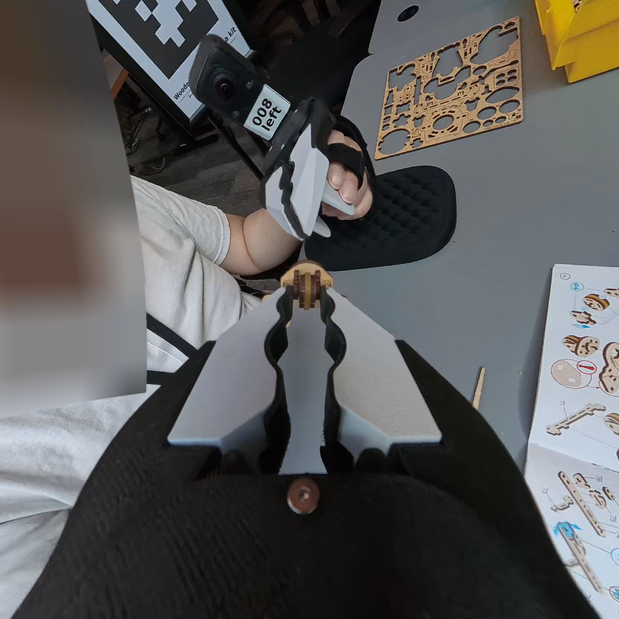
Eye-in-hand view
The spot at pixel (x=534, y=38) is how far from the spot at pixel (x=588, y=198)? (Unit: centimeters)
Looks like 24.6 cm.
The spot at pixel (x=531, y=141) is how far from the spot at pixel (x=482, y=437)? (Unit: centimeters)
Looks like 36.1 cm.
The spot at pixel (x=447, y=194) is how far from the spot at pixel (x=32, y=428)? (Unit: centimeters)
Looks like 44.9 cm.
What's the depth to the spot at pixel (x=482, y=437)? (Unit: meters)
I'd estimate 0.064 m.
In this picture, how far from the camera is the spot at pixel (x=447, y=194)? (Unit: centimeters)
It's roughly 29.3 cm from the lens.
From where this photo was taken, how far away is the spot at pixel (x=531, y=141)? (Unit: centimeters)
It's 28.6 cm away.
